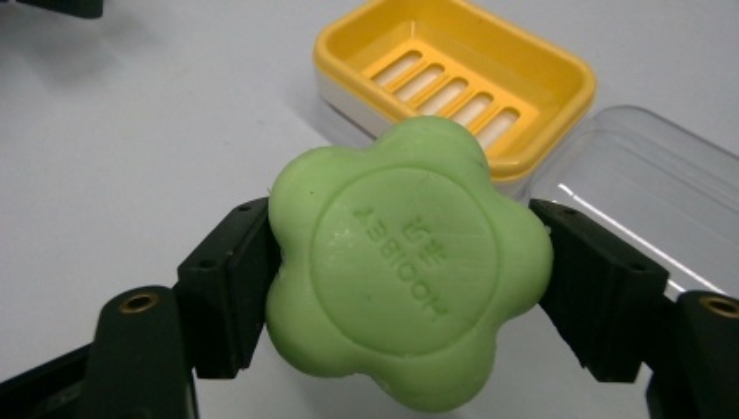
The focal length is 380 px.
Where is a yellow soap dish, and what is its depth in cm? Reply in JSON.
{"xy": [417, 56], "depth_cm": 23.3}
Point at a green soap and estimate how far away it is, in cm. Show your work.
Pixel: (417, 254)
Endpoints: (365, 372), (447, 121)
Size in the image = √((447 - 365)² + (372 - 121)²) = 264 px
True size ≈ 5.2 cm
Depth = focal length × true size / size in the image = 380 × 5.2 / 264 = 7.5 cm
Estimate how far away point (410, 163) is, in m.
0.07
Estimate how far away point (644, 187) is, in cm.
19.2
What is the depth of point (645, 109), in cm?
22.1
